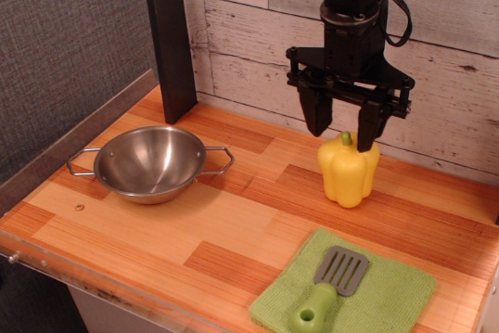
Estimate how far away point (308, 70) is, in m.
0.43
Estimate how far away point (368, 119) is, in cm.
42.3
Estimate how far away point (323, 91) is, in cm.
44.1
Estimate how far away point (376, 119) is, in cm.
41.9
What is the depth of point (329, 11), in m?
0.38
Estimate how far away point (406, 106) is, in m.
0.41
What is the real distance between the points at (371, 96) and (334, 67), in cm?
3.6
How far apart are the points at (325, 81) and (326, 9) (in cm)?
6.7
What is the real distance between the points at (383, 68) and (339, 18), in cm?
5.6
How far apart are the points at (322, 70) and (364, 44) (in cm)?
3.9
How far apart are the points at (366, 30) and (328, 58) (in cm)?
3.5
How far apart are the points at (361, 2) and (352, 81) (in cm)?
6.1
